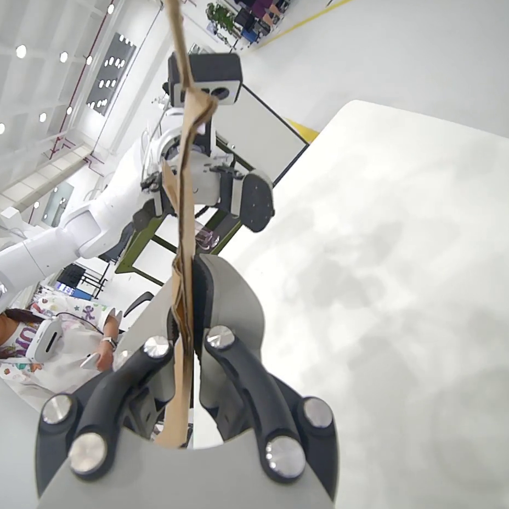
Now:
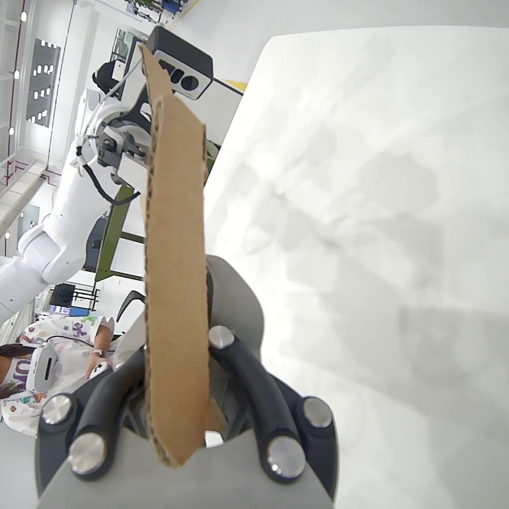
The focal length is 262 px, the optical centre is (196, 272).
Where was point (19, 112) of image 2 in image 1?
[81, 95]
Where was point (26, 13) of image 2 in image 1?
[114, 6]
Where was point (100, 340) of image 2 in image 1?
[109, 329]
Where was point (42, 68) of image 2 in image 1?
[114, 61]
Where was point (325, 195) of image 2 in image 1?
[371, 258]
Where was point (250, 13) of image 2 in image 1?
[322, 62]
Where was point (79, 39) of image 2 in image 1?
[155, 43]
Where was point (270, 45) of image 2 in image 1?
[346, 107]
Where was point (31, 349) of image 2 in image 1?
[39, 319]
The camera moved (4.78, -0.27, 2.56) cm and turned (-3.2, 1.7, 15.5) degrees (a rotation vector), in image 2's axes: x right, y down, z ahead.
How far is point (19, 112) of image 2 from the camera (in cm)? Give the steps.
Match in image 1: (81, 95)
Lens distortion: too large to triangulate
Estimated depth ≈ 576.0 cm
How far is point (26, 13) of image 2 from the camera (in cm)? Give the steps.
Match in image 1: (114, 6)
Lens distortion: too large to triangulate
Estimated depth ≈ 493.2 cm
